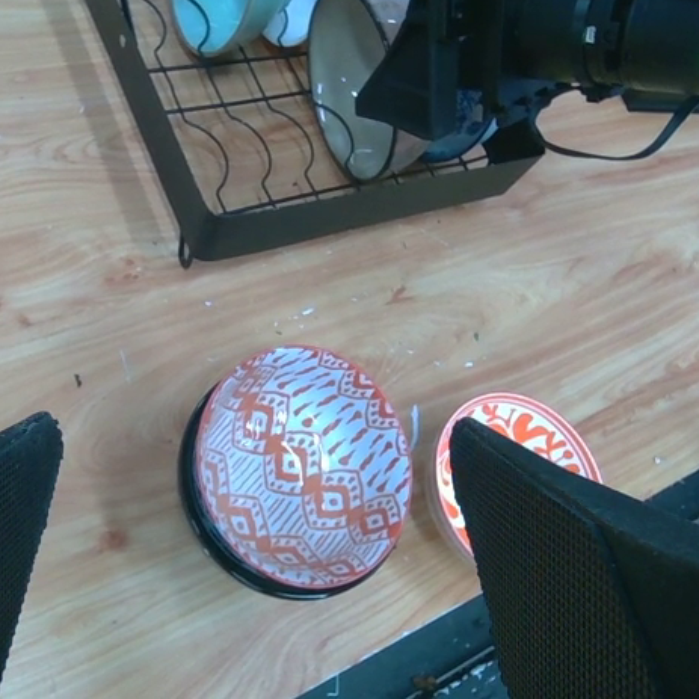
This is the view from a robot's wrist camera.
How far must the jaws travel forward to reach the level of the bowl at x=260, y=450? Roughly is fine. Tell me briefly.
9 cm forward.
